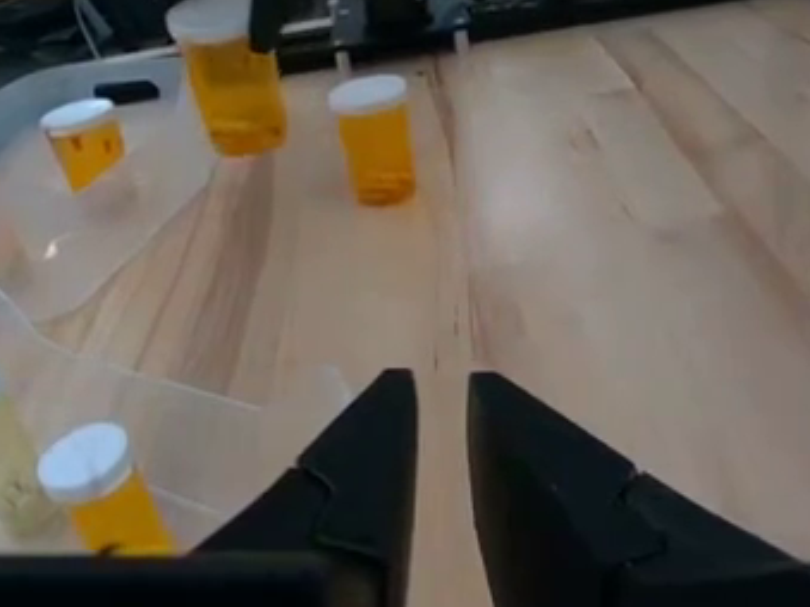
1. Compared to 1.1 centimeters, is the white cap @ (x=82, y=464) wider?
Yes.
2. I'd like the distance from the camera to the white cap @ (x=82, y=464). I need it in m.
0.22 meters.
